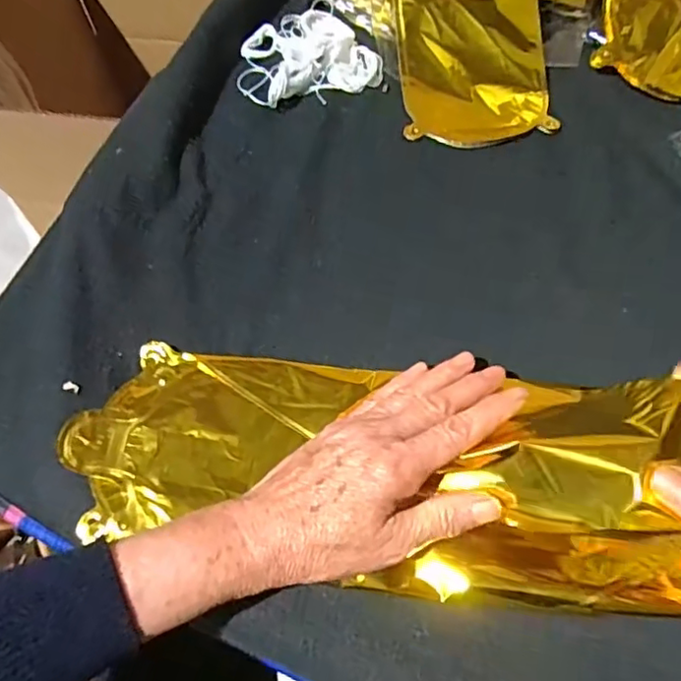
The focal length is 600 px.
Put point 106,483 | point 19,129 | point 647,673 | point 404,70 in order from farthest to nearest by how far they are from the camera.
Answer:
point 19,129
point 404,70
point 106,483
point 647,673

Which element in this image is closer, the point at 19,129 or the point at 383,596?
the point at 383,596

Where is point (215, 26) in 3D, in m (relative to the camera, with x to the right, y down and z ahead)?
(-0.110, -0.275, 0.526)

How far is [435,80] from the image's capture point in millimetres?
504

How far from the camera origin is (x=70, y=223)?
45.0 centimetres

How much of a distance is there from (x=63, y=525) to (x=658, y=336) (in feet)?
1.27

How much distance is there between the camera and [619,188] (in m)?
0.46

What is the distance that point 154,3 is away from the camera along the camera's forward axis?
1070 mm

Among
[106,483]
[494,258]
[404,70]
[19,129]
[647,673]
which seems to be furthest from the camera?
[19,129]

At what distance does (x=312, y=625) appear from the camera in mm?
329

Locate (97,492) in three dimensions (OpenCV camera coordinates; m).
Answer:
(-0.142, 0.089, 0.356)

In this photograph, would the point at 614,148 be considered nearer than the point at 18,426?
No

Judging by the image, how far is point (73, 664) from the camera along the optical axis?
274 mm

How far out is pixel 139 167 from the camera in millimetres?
464

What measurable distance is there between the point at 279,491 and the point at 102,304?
0.20 meters

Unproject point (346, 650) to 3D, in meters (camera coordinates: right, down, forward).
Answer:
(0.003, 0.165, 0.323)

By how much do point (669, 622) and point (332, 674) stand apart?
0.588 feet

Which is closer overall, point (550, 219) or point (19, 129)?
point (550, 219)

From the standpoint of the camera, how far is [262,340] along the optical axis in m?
0.41

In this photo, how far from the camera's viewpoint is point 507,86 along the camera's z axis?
501 millimetres

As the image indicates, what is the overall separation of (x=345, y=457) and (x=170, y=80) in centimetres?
35.5

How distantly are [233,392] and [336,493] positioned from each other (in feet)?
0.35

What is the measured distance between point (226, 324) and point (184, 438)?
86mm
